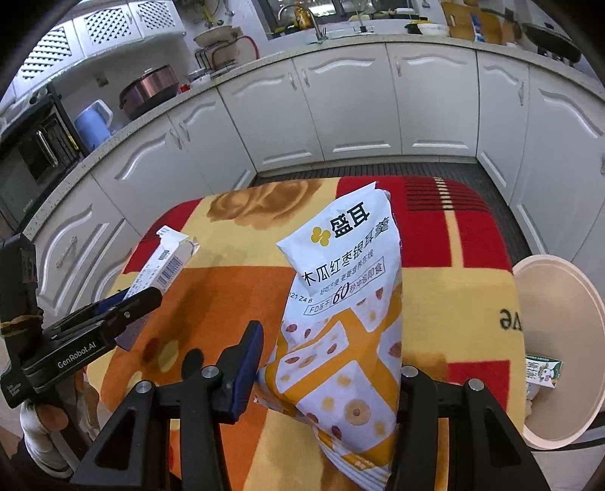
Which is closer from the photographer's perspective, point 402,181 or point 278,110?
point 402,181

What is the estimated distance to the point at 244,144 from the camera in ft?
4.11

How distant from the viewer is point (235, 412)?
0.06 metres

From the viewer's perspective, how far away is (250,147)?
1.27 metres

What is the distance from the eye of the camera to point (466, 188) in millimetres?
232

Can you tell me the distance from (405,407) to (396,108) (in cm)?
126.9

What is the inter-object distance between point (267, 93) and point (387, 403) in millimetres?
1334

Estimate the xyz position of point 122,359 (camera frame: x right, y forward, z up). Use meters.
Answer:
(-0.237, 0.219, -0.119)

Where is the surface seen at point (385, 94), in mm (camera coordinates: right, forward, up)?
(398, 857, 849)

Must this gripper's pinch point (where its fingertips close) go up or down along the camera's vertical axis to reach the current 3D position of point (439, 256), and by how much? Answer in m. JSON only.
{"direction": "up", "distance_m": 0.047}

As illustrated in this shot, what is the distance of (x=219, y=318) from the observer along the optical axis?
21.5cm

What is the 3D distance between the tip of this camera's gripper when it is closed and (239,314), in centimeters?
10.3

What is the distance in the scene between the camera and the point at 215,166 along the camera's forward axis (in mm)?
1033

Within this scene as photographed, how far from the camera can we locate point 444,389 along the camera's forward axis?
6.6cm

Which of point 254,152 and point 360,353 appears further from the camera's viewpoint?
point 254,152

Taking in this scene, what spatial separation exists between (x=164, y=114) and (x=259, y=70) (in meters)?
0.54

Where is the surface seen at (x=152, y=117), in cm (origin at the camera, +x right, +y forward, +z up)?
(-57.7, 60.7, 57.4)

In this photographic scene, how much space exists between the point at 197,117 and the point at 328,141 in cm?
71.1

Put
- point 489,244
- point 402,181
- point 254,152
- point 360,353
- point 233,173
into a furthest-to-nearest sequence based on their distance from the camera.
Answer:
point 254,152
point 233,173
point 402,181
point 489,244
point 360,353

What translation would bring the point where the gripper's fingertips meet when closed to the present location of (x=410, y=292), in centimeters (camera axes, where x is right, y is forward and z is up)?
(8.4, 4.4, 1.7)

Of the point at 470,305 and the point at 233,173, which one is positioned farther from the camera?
the point at 233,173

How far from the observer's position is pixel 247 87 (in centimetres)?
93.5

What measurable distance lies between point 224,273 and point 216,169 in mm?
1000

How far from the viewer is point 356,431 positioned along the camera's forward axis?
60 millimetres

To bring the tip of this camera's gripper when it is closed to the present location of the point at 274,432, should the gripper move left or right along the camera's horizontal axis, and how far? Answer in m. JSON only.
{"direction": "left", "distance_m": 0.023}

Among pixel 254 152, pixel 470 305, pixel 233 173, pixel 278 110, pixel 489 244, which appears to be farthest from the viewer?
pixel 254 152

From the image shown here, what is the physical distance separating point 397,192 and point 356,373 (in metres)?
0.24
